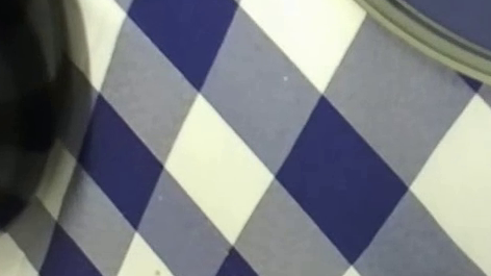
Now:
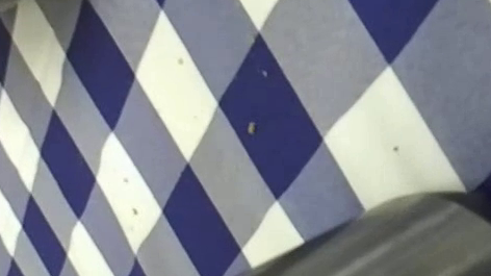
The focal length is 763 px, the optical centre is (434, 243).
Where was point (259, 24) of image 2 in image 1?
[232, 239]
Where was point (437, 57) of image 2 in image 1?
[393, 258]
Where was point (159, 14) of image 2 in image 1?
[134, 235]
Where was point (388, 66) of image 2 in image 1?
[351, 266]
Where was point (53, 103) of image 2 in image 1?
out of view
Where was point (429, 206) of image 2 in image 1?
out of view
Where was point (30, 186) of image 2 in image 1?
out of view
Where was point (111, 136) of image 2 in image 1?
out of view
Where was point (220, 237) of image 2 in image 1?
out of view
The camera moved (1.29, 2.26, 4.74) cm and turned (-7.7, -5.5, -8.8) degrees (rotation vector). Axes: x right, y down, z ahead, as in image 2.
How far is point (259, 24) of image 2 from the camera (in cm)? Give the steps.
Same point in image 1: (232, 239)
Lens distortion: small
Corrected for the turn = (232, 239) rotated by (7.7, 5.5, 8.8) degrees = (317, 112)
Parallax in y = 112 − 24 = 88 px
Pixels from centre = 112 − 243 = -131 px
Depth = (focal length × move down − pixels from centre × move ahead) ÷ parallax = (763 × 2.26 − (-131) × 4.74) ÷ 88 = (1724.38 − (-620.94)) ÷ 88 = 2345.32 ÷ 88 = 26.7 cm
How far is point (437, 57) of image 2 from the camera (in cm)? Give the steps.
Same point in image 1: (393, 258)
Lens distortion: small
Corrected for the turn = (393, 258) rotated by (7.7, 5.5, 8.8) degrees = (472, 155)
Parallax in y = 155 − 57 = 98 px
Pixels from centre = 155 − 243 = -88 px
Depth = (focal length × move down − pixels from centre × move ahead) ÷ parallax = (763 × 2.26 − (-88) × 4.74) ÷ 98 = (1724.38 − (-417.12)) ÷ 98 = 2141.5 ÷ 98 = 21.9 cm
